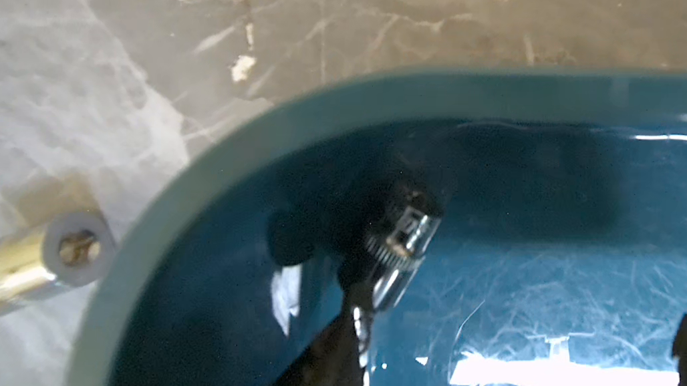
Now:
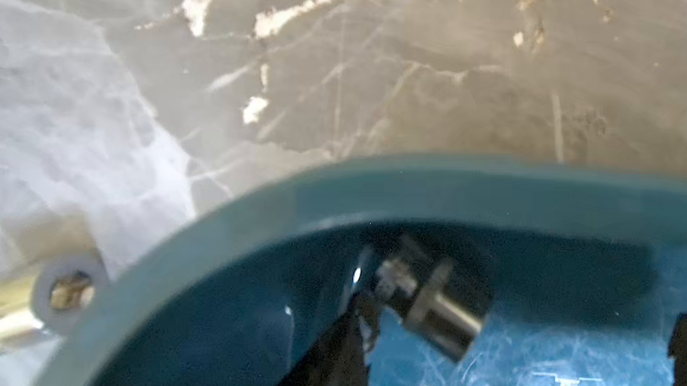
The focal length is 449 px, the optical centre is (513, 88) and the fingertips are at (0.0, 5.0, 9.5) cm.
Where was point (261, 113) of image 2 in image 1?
[249, 71]
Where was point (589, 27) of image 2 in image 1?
out of view
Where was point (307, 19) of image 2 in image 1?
out of view
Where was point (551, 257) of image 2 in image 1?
[530, 186]
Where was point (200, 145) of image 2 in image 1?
[192, 105]
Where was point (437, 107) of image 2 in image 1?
[417, 56]
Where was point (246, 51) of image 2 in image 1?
[231, 11]
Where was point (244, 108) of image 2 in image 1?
[232, 67]
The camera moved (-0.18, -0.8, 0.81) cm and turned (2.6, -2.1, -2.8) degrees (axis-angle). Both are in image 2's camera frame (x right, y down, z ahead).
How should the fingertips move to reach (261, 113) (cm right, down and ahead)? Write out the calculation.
Match in image 1: (249, 71)
Lens distortion: small
Without the rotation = (249, 71) rotated by (-2.6, 2.1, 2.8) degrees = (272, 79)
Parallax in y = 79 - 113 = -34 px
Pixels from centre = 79 - 88 = -9 px
Depth = (focal length * move down - pixels from centre * move ahead) / parallax = (449 * (-0.8) - (-9) * 0.81) / (-34) = (-359.2 - (-7.29)) / (-34) = -351.91 / (-34) = 10.4 cm
Right of the camera = (x - centre x) * depth / focal length = (261 - 513) * 10.4 / 449 = -5.8 cm
Down from the camera = (y - centre y) * depth / focal length = (113 - 88) * 10.4 / 449 = 0.6 cm
Offset = (right, down, depth) - fingertips = (-5.8, 0.6, 10.4) - (0.0, 5.0, 9.5) = (-5.8, -4.4, 0.9) cm
Would the fingertips close on that exact spot? no
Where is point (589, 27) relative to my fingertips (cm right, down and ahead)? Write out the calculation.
Match in image 1: out of view, so can't triangulate
Depth by eye: about 10.7 cm
Right of the camera: about 1.8 cm
Down from the camera: about -1.3 cm
Offset = (right, down, depth) - fingertips = (1.8, -1.3, 10.7) - (0.0, 5.0, 9.5) = (1.8, -6.3, 1.2) cm
Would the fingertips close on that exact spot? no
